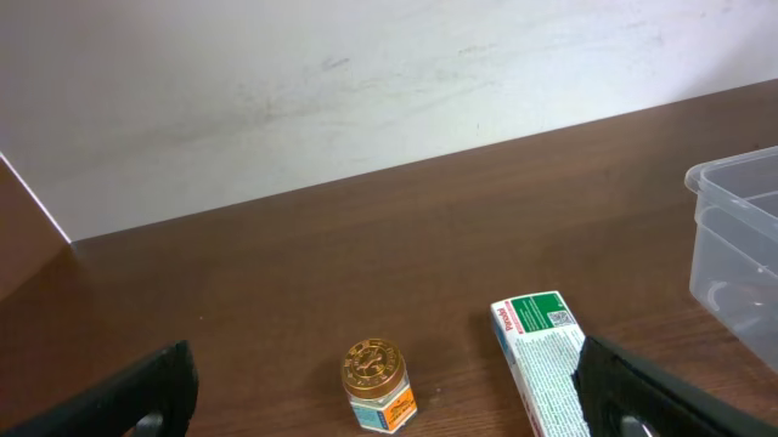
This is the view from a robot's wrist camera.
The box at pixel (536,327) lies, in relation to the container at pixel (733,182), on the left side of it in the image.
In the photo, the small gold-lidded jar appears, relative to the container at pixel (733,182), more to the left.
Toward the container at pixel (733,182), the small gold-lidded jar must move in the image in this vertical direction: up.
Vertical direction in the photo, the container at pixel (733,182) to the box at pixel (536,327): down.
